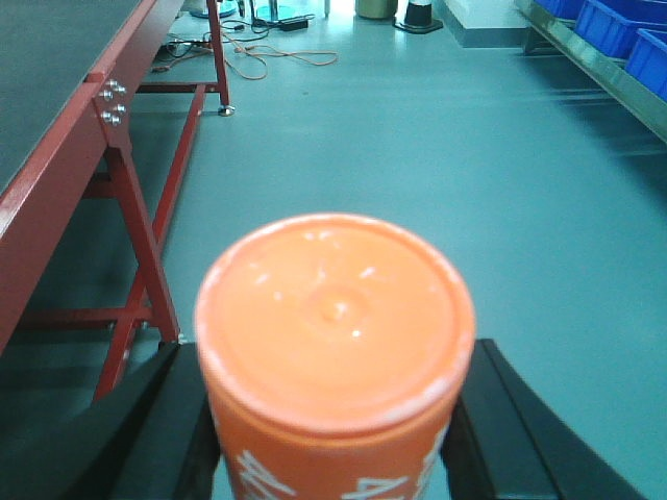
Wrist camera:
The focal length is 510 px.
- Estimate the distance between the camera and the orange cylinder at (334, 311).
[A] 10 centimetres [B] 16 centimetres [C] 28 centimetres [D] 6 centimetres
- A
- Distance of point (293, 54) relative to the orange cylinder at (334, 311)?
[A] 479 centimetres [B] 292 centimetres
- B
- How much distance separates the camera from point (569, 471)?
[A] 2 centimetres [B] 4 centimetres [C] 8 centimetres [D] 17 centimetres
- C
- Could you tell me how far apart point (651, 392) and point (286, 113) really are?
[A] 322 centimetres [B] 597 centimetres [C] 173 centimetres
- C
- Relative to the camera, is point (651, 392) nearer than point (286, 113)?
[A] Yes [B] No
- A
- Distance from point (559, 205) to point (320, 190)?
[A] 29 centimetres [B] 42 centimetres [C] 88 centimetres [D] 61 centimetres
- C
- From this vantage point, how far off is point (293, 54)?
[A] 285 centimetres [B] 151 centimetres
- A
